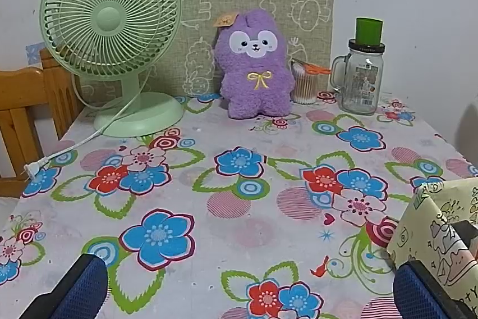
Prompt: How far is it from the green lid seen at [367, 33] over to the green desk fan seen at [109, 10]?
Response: I'd say 0.449 metres.

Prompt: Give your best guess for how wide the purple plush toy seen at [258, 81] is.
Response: Around 0.119 metres across.

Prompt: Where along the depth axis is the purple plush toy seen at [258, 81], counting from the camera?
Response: It's 0.609 metres away.

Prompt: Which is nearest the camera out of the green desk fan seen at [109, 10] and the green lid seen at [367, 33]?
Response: It looks like the green desk fan is nearer.

